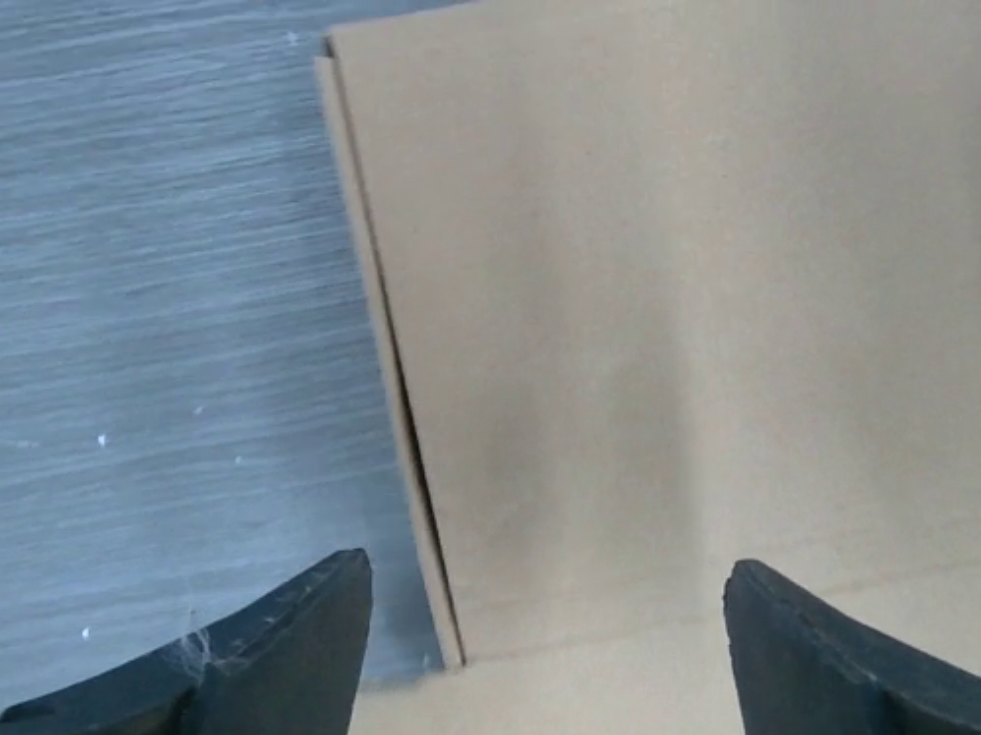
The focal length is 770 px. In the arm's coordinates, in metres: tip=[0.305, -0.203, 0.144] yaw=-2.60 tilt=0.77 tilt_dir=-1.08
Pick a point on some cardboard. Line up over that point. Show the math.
Cardboard: at (789, 283)
Going straight down, the gripper lands at: (531, 506)
Offset right in the image: about 0.073 m
Offset up in the image: about 0.063 m
Image right, in the arm's axes = (cos(yaw), sin(yaw)) = (cos(-2.60), sin(-2.60)) = (-0.857, -0.516)
Image up, in the arm's axes = (-sin(yaw), cos(yaw)) = (0.516, -0.857)
Move = offset right * image right + offset up * image up = 0.073 * (-0.857, -0.516) + 0.063 * (0.516, -0.857) = (-0.030, -0.092) m
Target = tip + move = (0.305, -0.203) + (-0.030, -0.092) = (0.275, -0.295) m
Distance to move = sqrt((-0.030)^2 + (-0.092)^2) = 0.097 m
Lined up before moving (within 0.02 m)? 0.097 >= 0.02, so no
